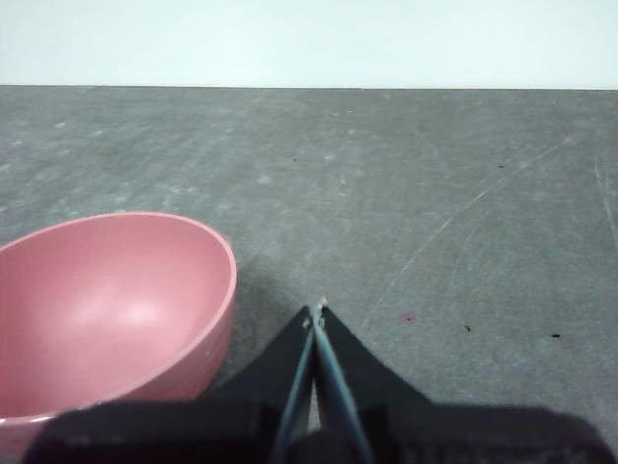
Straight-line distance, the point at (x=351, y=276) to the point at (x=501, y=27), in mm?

537 mm

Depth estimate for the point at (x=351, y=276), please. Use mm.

333 mm

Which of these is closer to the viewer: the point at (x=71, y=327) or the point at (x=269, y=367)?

The point at (x=269, y=367)

